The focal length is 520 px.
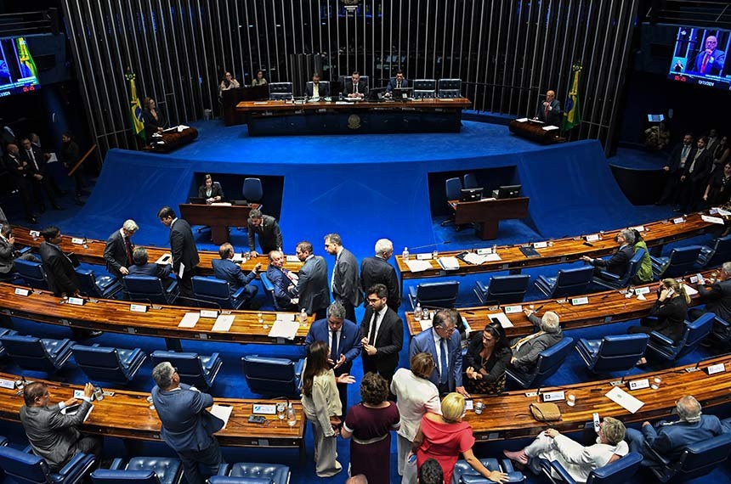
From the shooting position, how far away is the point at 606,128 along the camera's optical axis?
42.6 feet

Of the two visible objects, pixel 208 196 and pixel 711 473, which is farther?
pixel 208 196

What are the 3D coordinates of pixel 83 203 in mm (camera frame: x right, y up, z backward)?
(-6592, 905, -12141)

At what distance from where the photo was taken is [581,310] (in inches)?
263

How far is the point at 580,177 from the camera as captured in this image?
11484 millimetres

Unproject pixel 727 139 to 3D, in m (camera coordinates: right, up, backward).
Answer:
(7.88, 2.23, -11.30)

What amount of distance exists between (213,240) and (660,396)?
26.3ft

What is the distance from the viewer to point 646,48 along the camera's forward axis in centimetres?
1195

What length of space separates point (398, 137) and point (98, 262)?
788 centimetres

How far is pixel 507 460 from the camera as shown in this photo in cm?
466

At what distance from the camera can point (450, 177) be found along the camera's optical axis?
11.3 meters

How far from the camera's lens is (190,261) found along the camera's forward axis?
726 cm

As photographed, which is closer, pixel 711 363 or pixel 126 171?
pixel 711 363

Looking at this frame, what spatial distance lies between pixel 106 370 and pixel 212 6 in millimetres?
12985

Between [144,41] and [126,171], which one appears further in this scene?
[144,41]

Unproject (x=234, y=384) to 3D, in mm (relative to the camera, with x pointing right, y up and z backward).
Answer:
(-1622, -1759, -6410)

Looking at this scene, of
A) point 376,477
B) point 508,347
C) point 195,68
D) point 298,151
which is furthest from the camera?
point 195,68

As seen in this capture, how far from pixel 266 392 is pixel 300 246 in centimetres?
169

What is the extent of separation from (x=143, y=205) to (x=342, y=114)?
558 centimetres

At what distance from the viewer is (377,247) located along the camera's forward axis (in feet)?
19.6

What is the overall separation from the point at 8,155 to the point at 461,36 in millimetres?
12600

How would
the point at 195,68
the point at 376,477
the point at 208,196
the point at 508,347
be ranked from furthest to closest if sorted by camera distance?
1. the point at 195,68
2. the point at 208,196
3. the point at 508,347
4. the point at 376,477

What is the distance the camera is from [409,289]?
7918 mm
